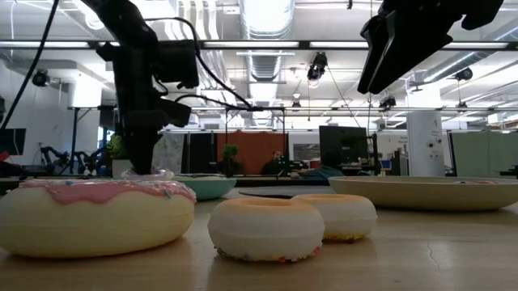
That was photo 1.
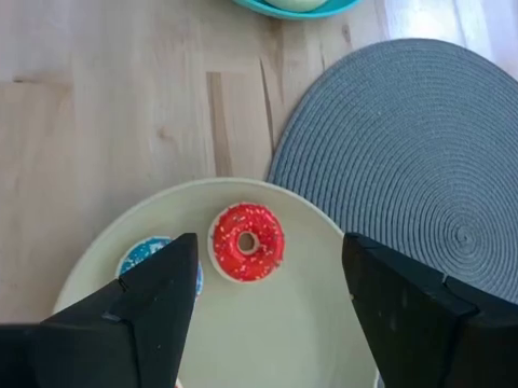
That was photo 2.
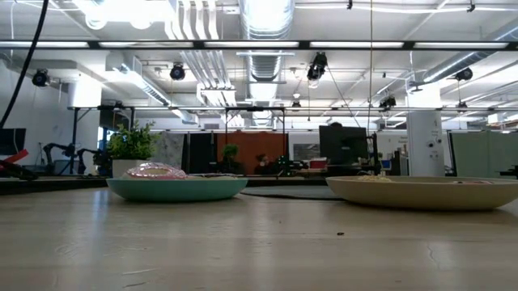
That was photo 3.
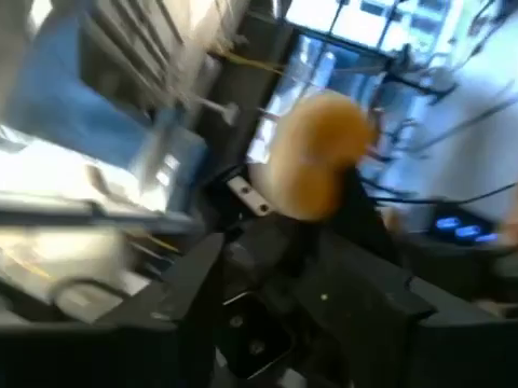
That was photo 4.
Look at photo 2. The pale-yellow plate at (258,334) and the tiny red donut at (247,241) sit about 6.3 centimeters from each other.
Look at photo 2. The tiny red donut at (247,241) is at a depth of 23.0 centimeters.
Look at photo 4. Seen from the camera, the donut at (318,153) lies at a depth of 14.1 centimeters.
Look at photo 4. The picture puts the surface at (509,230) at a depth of 69.2 centimeters.
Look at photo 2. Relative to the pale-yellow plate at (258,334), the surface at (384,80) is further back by 7.5 centimeters.
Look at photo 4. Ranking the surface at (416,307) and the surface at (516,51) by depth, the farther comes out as the surface at (516,51).
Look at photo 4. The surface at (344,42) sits 444.5 centimeters from the camera.
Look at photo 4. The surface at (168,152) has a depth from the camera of 363.4 centimeters.
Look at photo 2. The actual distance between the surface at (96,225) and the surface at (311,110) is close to 17.6 centimeters.
